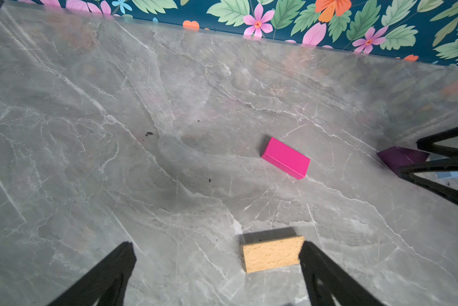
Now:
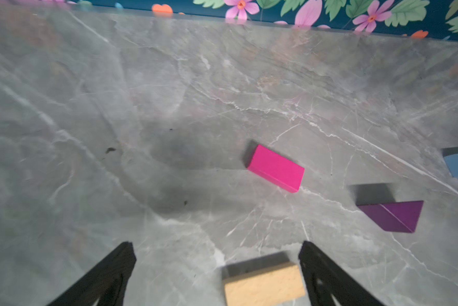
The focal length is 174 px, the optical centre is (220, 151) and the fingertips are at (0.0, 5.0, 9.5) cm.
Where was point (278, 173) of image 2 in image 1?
[287, 161]
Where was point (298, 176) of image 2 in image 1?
[305, 166]
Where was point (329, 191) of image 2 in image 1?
[331, 181]
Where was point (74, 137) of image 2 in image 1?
[119, 121]
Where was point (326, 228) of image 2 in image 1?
[328, 211]
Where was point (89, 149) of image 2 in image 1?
[132, 132]
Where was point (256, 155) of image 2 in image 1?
[269, 146]
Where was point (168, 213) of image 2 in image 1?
[195, 187]
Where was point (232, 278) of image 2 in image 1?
[248, 244]
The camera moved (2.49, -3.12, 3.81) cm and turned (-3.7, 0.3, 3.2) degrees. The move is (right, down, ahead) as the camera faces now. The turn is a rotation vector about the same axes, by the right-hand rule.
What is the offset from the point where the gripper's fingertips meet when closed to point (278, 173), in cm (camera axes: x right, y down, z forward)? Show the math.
Match in image 1: (287, 161)
Lens distortion: small
Without the rotation = (287, 161) rotated by (3.7, -0.3, -3.2) degrees = (286, 146)
Shift in y = 146 − 173 = -27 px
Pixels from centre = 146 − 151 = -5 px
Depth = (focal length × move down − pixels from centre × move ahead) / shift = (174 × (-3.12) − (-5) × 3.81) / (-27) = (-542.88 − (-19.05)) / (-27) = -523.83 / (-27) = 19.4 cm
Right of the camera ≈ 6.4 cm
Down from the camera ≈ 2.2 cm
Offset = (right, down, depth) − fingertips = (6.4, 2.2, 19.4) − (0.0, 5.0, 9.5) = (6.4, -2.8, 9.9) cm
Between the fingers? no
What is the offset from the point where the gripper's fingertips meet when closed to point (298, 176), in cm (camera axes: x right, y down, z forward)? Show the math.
Match in image 1: (305, 166)
Lens distortion: small
Without the rotation = (305, 166) rotated by (3.7, -0.3, -3.2) degrees = (304, 150)
Shift in y = 150 − 176 = -26 px
Pixels from centre = 150 − 151 = -1 px
Depth = (focal length × move down − pixels from centre × move ahead) / shift = (174 × (-3.12) − (-1) × 3.81) / (-26) = (-542.88 − (-3.81)) / (-26) = -539.07 / (-26) = 20.7 cm
Right of the camera ≈ 9.3 cm
Down from the camera ≈ 2.8 cm
Offset = (right, down, depth) − fingertips = (9.3, 2.8, 20.7) − (0.0, 5.0, 9.5) = (9.3, -2.2, 11.2) cm
Between the fingers? no
